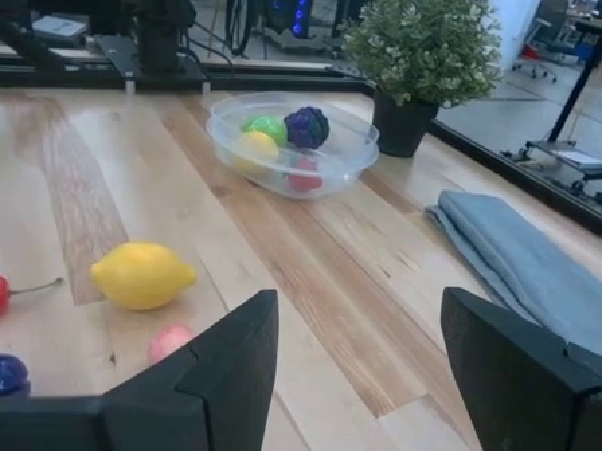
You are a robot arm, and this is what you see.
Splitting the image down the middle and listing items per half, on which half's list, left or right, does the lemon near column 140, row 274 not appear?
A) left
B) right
B

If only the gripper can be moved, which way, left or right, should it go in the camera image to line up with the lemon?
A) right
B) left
B

